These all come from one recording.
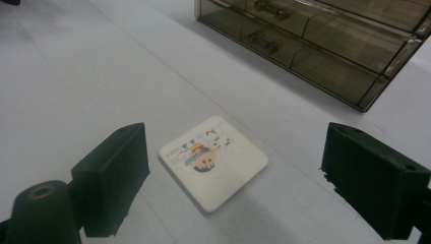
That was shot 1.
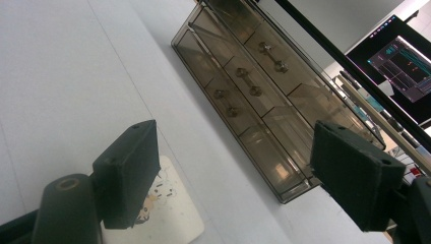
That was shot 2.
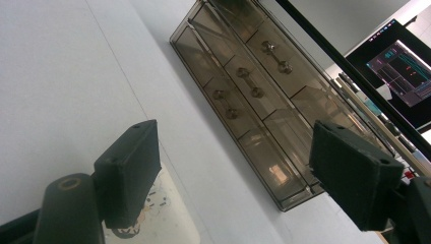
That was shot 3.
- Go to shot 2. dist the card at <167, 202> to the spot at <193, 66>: 0.178 m
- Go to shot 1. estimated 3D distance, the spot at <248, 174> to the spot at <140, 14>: 0.274 m
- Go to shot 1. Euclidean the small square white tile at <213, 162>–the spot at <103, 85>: 0.132 m
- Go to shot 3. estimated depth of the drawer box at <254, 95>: 0.207 m
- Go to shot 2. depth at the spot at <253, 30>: 0.219 m
